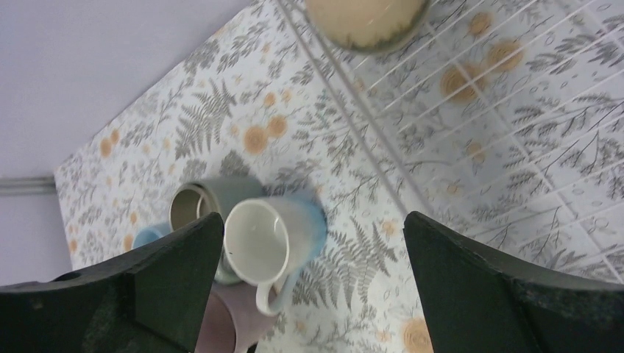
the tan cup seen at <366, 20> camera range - 22.7 cm
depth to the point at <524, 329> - 6.4 cm
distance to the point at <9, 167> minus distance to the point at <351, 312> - 29.4 cm
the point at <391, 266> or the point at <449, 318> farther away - the point at <391, 266>
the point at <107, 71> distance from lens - 48.7 cm
